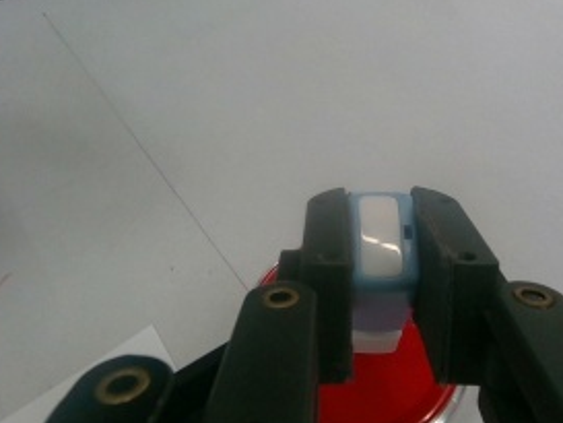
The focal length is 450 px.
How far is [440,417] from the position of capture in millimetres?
129

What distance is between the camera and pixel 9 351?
0.609 feet

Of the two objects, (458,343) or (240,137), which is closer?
(458,343)

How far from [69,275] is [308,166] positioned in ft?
0.38

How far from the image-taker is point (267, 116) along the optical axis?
0.25m

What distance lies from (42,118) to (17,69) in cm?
6.5

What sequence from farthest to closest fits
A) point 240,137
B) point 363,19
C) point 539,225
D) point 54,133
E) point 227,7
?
point 227,7
point 363,19
point 54,133
point 240,137
point 539,225

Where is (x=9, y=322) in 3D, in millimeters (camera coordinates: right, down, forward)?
(-107, 44, 194)

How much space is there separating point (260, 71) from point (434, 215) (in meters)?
0.23

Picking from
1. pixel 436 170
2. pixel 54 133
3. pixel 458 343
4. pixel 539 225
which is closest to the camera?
pixel 458 343

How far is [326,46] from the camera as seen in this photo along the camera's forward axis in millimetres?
285

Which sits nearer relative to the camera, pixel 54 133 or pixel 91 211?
pixel 91 211

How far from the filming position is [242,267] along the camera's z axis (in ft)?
0.63

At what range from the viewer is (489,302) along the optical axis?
0.06m

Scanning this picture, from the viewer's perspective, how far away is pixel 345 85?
0.26 meters

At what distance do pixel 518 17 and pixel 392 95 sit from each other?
11.8cm

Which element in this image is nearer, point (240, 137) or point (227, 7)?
point (240, 137)

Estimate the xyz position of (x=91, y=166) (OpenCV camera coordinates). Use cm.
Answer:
(-9.7, -2.4, 24.6)

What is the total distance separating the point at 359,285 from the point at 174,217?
0.15m

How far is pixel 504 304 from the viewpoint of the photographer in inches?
2.31

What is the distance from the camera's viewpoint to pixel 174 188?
0.745 feet

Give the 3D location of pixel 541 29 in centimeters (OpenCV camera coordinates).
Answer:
(16.6, -11.7, 26.5)

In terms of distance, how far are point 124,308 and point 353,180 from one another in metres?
0.11
